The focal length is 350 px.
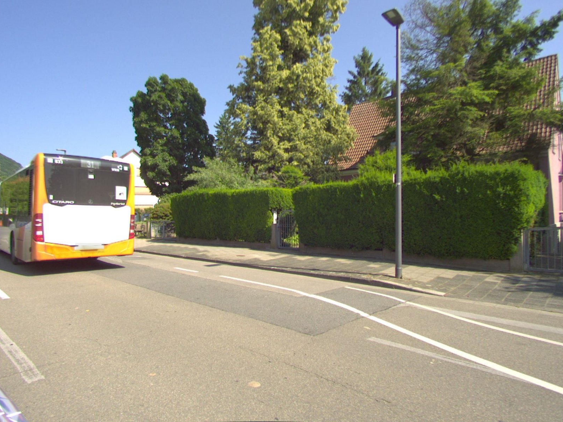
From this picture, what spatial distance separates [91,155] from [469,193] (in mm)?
9620

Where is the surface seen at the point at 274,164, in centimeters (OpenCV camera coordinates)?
(-42, -272, 2128)

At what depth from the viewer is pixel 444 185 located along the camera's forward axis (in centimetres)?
941

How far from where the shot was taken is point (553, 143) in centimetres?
1490

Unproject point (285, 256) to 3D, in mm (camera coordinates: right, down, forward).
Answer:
(112, 1460, 11664)

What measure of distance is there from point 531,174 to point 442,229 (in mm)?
2268

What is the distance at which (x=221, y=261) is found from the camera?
37.0 ft

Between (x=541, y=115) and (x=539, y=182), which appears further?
(x=541, y=115)

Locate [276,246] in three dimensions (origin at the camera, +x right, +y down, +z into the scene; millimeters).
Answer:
(-197, 1358, 13824)

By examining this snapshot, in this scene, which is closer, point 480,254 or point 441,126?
point 480,254

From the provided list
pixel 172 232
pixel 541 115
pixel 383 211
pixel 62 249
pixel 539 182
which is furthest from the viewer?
pixel 172 232

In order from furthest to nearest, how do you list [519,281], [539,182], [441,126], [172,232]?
1. [172,232]
2. [441,126]
3. [539,182]
4. [519,281]

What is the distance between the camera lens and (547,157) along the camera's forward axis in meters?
18.9

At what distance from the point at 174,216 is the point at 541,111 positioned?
53.9ft

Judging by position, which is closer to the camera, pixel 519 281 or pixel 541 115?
pixel 519 281

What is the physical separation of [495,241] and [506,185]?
134cm

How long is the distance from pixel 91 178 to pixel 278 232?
7148 millimetres

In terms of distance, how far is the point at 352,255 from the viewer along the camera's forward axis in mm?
11378

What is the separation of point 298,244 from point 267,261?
4.51 metres

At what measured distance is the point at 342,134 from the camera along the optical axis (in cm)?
2465

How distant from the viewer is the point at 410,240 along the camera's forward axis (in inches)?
399

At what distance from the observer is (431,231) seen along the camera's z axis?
968 cm

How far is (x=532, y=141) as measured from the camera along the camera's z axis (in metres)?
15.3
